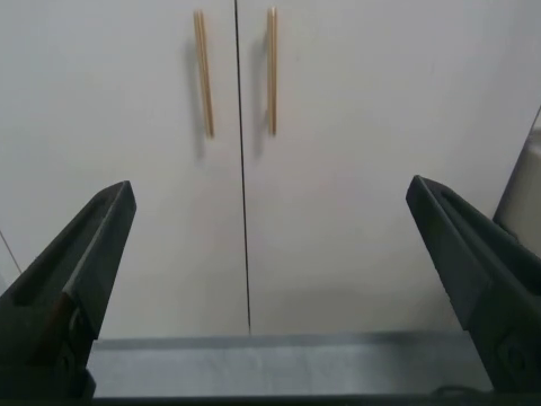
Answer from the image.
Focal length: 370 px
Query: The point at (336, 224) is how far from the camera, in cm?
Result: Estimated at 61.6 cm.
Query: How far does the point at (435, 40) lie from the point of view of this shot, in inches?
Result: It's about 18.2 in away.
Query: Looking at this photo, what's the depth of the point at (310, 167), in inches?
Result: About 21.6 in.
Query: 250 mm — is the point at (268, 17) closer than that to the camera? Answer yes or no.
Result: No.
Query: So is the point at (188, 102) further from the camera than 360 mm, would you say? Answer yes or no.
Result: Yes.
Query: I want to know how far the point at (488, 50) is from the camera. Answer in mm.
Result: The depth is 476 mm.
